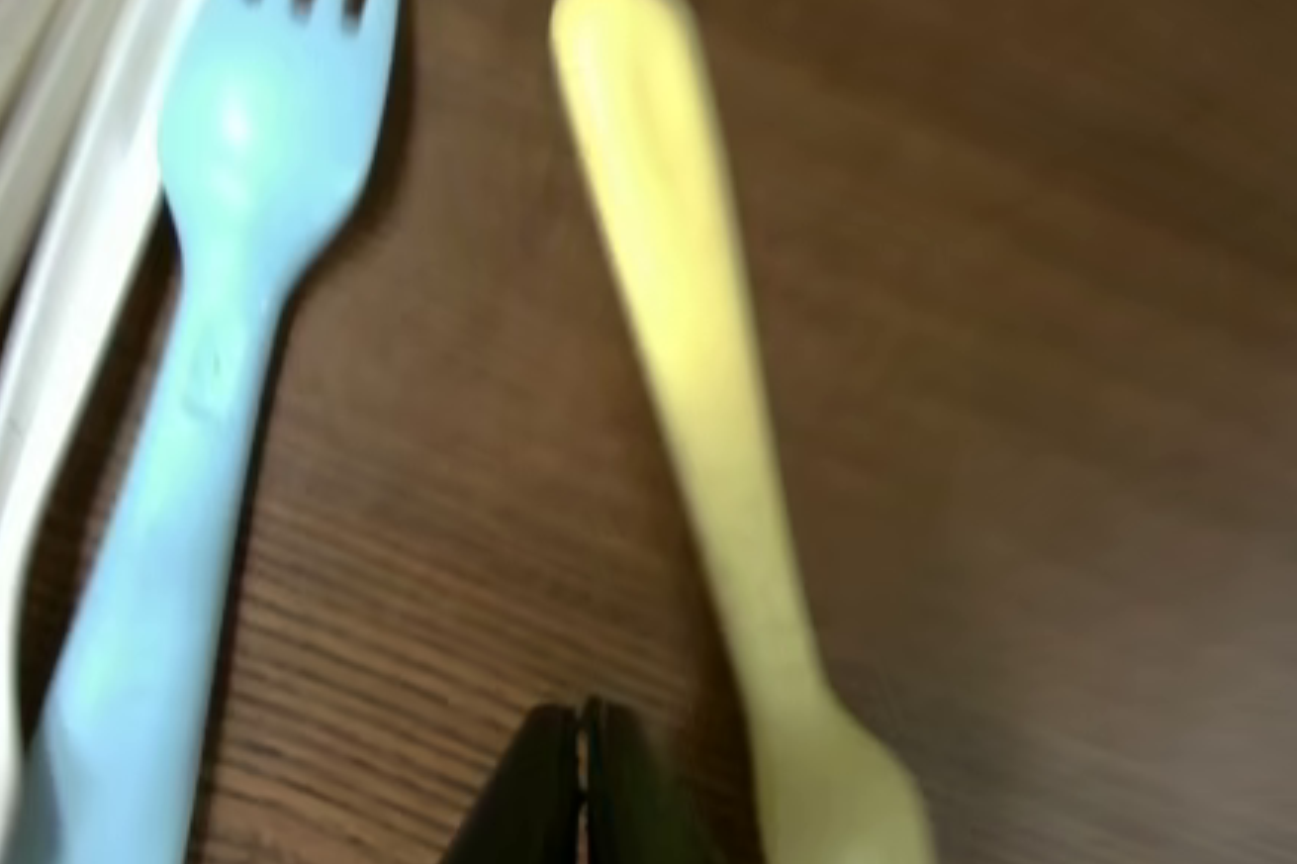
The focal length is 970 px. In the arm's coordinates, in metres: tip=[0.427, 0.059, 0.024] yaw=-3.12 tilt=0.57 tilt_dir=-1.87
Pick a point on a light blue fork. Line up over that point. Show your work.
Light blue fork: at (277, 84)
Spot straight below the gripper: (533, 682)
Error right in the image ≈ -0.034 m
Error up in the image ≈ 0.076 m
Image right, in the arm's axes = (cos(yaw), sin(yaw)) = (cos(-3.12), sin(-3.12)) = (-1.000, -0.022)
Image up, in the arm's axes = (-sin(yaw), cos(yaw)) = (0.022, -1.000)
Move = error right × image right + error up × image up = -0.034 × (-1.000, -0.022) + 0.076 × (0.022, -1.000) = (0.036, -0.075) m
Target = tip + move = (0.427, 0.059) + (0.036, -0.075) = (0.463, -0.016) m
Distance to move = √(0.036² + (-0.075)²) = 0.083 m
Lined up already (within 0.02 m)? 0.083 ≥ 0.02, so no
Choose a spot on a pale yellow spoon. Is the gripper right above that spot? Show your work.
Pale yellow spoon: at (838, 797)
Spot straight below the gripper: (533, 682)
Error right in the image ≈ 0.042 m
Error up in the image ≈ -0.016 m
Image right, in the arm's axes = (cos(yaw), sin(yaw)) = (cos(-3.12), sin(-3.12)) = (-1.000, -0.022)
Image up, in the arm's axes = (-sin(yaw), cos(yaw)) = (0.022, -1.000)
Move = error right × image right + error up × image up = 0.042 × (-1.000, -0.022) + (-0.016) × (0.022, -1.000) = (-0.042, 0.015) m
Target = tip + move = (0.427, 0.059) + (-0.042, 0.015) = (0.385, 0.074) m
Distance to move = √((-0.042)² + 0.015²) = 0.045 m
Lined up (within 0.02 m)? 0.045 ≥ 0.02, so no
